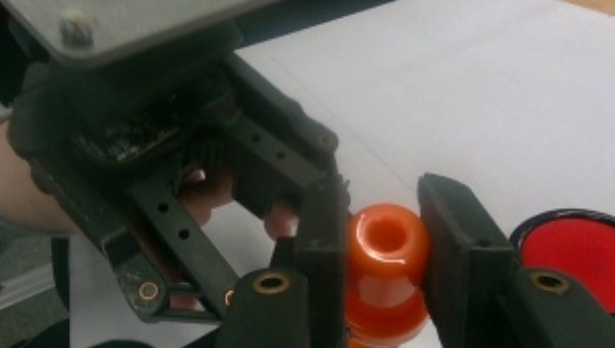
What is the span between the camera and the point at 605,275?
181 millimetres

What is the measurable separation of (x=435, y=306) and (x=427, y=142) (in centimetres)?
23.1

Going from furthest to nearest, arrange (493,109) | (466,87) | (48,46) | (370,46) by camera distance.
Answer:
(370,46) → (466,87) → (493,109) → (48,46)

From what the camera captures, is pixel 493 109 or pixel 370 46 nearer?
pixel 493 109

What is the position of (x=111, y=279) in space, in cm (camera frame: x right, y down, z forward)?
(-10.9, 5.9, 25.5)

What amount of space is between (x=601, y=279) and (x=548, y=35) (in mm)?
293

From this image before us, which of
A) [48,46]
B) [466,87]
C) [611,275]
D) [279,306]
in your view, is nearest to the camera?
[279,306]

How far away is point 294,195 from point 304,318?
90 millimetres

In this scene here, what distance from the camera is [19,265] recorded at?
1.364 m

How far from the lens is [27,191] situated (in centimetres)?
16.5

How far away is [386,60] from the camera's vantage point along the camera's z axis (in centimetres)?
41.0

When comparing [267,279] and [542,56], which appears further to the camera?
[542,56]

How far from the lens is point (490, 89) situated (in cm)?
34.2

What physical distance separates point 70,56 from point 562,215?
0.705ft

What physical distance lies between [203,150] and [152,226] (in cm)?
3.2

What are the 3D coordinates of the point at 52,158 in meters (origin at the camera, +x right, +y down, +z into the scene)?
(-0.069, -0.004, 0.126)

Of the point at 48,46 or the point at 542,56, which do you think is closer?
the point at 48,46

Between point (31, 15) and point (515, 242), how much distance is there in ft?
0.653

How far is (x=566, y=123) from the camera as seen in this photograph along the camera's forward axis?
0.290 meters

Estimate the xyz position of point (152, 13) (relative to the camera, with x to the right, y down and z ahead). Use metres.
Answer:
(-0.031, -0.032, 0.093)

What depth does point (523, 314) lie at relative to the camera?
0.062 meters

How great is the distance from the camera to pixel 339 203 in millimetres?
90

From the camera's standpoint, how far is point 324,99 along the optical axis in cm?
37.4
